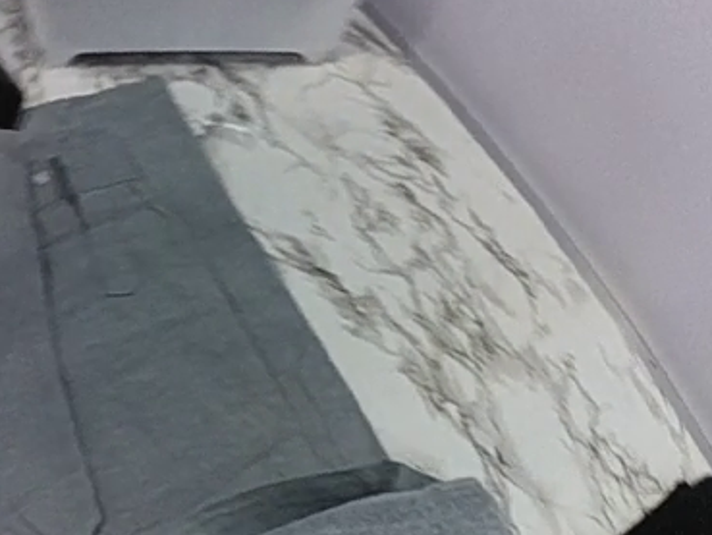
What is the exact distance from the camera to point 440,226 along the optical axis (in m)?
0.59

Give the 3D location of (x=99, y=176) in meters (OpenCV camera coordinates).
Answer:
(-0.208, -0.076, 0.511)

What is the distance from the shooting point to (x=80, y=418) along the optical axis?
410 millimetres

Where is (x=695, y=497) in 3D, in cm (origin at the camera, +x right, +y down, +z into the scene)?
(29.5, 19.2, 49.8)

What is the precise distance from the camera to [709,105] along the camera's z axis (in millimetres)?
473

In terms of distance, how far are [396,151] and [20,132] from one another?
0.34 m

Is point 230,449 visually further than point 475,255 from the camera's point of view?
No

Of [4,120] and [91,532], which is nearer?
[4,120]

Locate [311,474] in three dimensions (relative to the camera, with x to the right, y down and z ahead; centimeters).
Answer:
(-2.9, 13.7, 42.8)

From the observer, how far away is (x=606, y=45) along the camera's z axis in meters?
0.53

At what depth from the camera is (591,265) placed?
0.62 metres

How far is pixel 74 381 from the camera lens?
0.42 m

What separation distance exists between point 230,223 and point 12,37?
31.2 cm

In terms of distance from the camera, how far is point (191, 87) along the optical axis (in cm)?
59.7

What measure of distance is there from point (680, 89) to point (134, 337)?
0.47 metres

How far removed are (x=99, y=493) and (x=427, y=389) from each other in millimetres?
253

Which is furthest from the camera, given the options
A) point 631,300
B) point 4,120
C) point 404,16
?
point 404,16

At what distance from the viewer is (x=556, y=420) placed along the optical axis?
52.2 centimetres

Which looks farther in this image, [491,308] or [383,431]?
[491,308]

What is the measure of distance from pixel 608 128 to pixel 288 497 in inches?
16.27

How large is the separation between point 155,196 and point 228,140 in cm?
9.4

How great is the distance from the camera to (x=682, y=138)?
0.51 metres

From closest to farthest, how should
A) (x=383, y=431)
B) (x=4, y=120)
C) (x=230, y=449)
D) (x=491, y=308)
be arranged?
(x=4, y=120)
(x=230, y=449)
(x=383, y=431)
(x=491, y=308)
